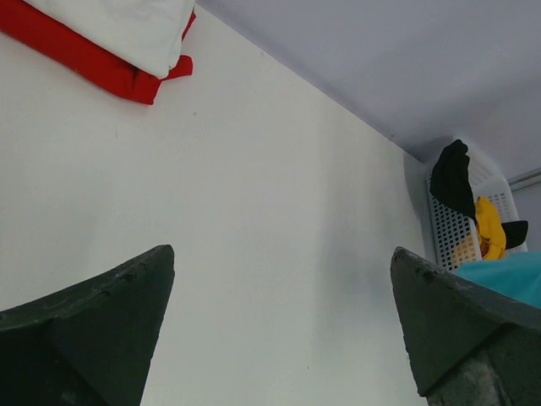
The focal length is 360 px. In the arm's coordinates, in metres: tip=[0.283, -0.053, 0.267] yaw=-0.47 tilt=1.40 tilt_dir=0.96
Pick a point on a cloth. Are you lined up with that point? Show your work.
Cloth: at (9, 16)
Going straight down, the gripper lands at: (103, 329)
Error right in the image: about -0.155 m
Error up in the image: about 0.274 m
Image right, in the arm's axes = (cos(yaw), sin(yaw)) = (cos(-0.47), sin(-0.47)) = (0.892, -0.453)
Image up, in the arm's axes = (-sin(yaw), cos(yaw)) = (0.453, 0.892)
Move = error right * image right + error up * image up = -0.155 * (0.892, -0.453) + 0.274 * (0.453, 0.892) = (-0.014, 0.315) m
New position = tip + move = (0.283, -0.053) + (-0.014, 0.315) = (0.269, 0.262) m
Distance to move = sqrt((-0.014)^2 + 0.315^2) = 0.315 m
Lined up (within 0.02 m)? 0.315 >= 0.02, so no
